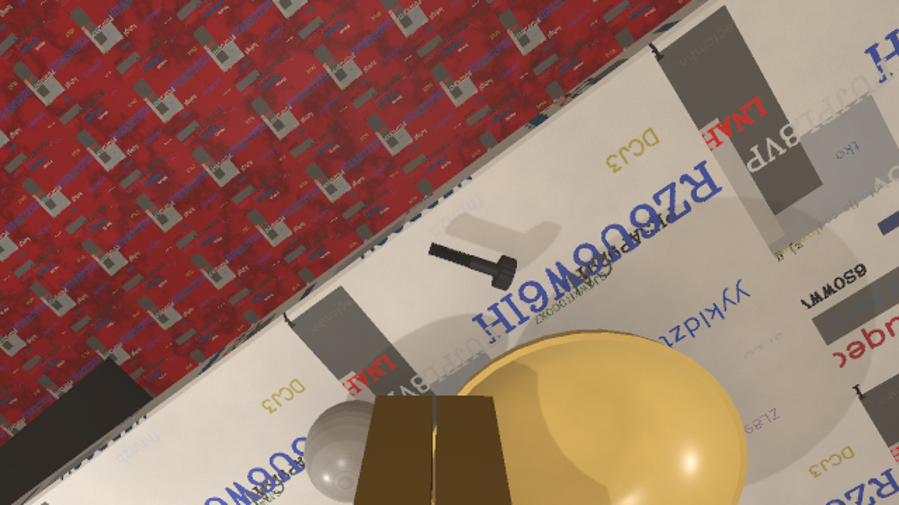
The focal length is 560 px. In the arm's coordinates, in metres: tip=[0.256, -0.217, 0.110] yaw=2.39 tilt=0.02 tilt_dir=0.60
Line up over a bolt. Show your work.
Bolt: pixel (479, 264)
Going straight down, the gripper lands at: (438, 267)
Error right in the picture ≈ 0.018 m
Error up in the picture ≈ 0.004 m
Picture right, in the arm's axes = (cos(yaw), sin(yaw)) = (cos(2.39), sin(2.39)) = (-0.731, 0.683)
Picture up, in the arm's axes = (-sin(yaw), cos(yaw)) = (-0.683, -0.731)
Move = error right * picture right + error up * picture up = 0.018 * (-0.731, 0.683) + 0.004 * (-0.683, -0.731) = (-0.016, 0.009) m
Goal = tip + move = (0.256, -0.217) + (-0.016, 0.009) = (0.240, -0.208) m
Distance to move = sqrt((-0.016)^2 + 0.009^2) = 0.018 m
Lined up already (within 0.02 m)? 0.018 < 0.02, so yes
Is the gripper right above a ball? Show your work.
Ball: pixel (337, 449)
Going straight down, the gripper lands at: (438, 267)
Error right in the picture ≈ -0.040 m
Error up in the picture ≈ -0.066 m
Picture right, in the arm's axes = (cos(yaw), sin(yaw)) = (cos(2.39), sin(2.39)) = (-0.731, 0.683)
Picture up, in the arm's axes = (-sin(yaw), cos(yaw)) = (-0.683, -0.731)
Move = error right * picture right + error up * picture up = -0.040 * (-0.731, 0.683) + (-0.066) * (-0.683, -0.731) = (0.074, 0.021) m
Goal = tip + move = (0.256, -0.217) + (0.074, 0.021) = (0.330, -0.196) m
Distance to move = sqrt(0.074^2 + 0.021^2) = 0.077 m
Lined up (within 0.02 m)? 0.077 >= 0.02, so no
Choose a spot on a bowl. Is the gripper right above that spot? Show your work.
Bowl: pixel (611, 422)
Going straight down, the gripper lands at: (438, 267)
Error right in the picture ≈ 0.082 m
Error up in the picture ≈ -0.076 m
Picture right, in the arm's axes = (cos(yaw), sin(yaw)) = (cos(2.39), sin(2.39)) = (-0.731, 0.683)
Picture up, in the arm's axes = (-sin(yaw), cos(yaw)) = (-0.683, -0.731)
Move = error right * picture right + error up * picture up = 0.082 * (-0.731, 0.683) + (-0.076) * (-0.683, -0.731) = (-0.008, 0.112) m
Goal = tip + move = (0.256, -0.217) + (-0.008, 0.112) = (0.248, -0.105) m
Distance to move = sqrt((-0.008)^2 + 0.112^2) = 0.112 m
Lined up (within 0.02 m)? 0.112 >= 0.02, so no
